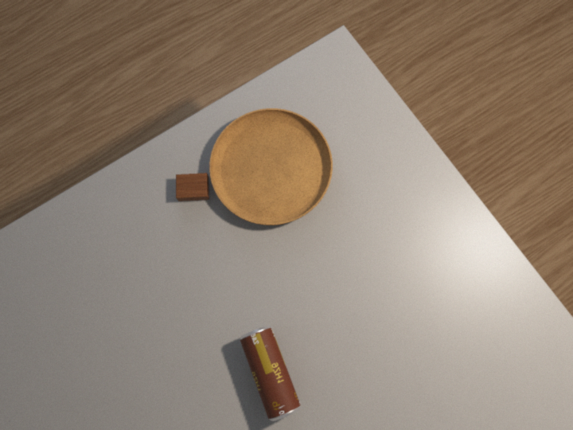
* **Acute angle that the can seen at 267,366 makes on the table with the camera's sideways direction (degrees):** 69
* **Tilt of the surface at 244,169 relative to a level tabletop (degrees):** 0
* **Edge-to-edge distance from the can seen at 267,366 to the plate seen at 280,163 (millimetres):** 164
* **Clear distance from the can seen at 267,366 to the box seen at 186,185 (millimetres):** 238
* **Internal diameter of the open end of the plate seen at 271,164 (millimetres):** 205
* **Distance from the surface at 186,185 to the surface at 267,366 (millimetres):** 330
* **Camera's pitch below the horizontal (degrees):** 76
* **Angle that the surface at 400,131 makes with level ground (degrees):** 0
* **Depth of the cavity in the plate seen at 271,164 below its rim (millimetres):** 20
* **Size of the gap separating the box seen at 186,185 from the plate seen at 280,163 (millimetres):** 6
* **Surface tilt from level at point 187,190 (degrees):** 0
